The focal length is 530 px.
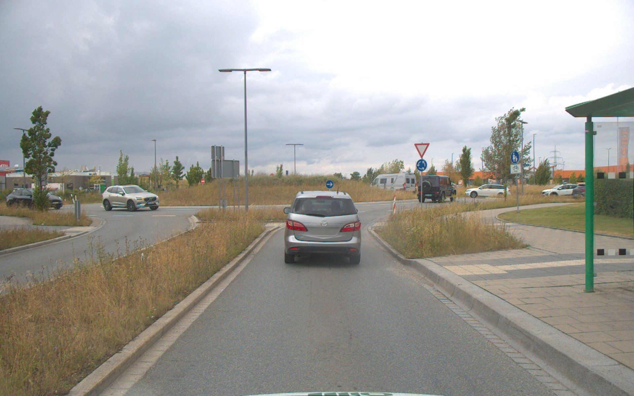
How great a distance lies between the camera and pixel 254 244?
15.1 meters

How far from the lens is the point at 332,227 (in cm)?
1141

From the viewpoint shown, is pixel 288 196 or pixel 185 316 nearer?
pixel 185 316

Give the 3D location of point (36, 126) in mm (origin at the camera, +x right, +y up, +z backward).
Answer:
(-16611, 3791, -30962)

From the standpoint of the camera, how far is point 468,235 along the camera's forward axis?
13.0 metres

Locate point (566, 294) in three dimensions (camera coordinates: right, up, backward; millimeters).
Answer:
(3202, -1244, -7000)

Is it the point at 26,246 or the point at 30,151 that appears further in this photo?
the point at 30,151

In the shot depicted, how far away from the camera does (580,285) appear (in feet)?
24.9

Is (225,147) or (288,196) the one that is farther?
(288,196)

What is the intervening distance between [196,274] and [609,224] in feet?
46.4

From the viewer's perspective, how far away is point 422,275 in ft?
34.0

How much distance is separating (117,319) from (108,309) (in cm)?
96

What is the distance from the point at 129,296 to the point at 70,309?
1154mm

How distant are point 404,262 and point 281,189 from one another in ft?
97.8

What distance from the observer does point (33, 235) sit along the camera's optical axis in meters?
17.9

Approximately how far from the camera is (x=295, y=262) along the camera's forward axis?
1155 cm

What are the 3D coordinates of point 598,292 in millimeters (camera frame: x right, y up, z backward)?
(3682, -1236, -7097)

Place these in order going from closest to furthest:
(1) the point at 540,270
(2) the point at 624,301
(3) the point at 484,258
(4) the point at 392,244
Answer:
(2) the point at 624,301
(1) the point at 540,270
(3) the point at 484,258
(4) the point at 392,244

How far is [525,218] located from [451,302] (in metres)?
15.3

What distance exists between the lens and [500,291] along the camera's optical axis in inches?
296

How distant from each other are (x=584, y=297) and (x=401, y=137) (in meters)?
20.9

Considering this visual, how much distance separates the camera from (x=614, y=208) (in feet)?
71.0

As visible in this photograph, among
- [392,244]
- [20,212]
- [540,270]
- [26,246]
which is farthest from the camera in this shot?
[20,212]
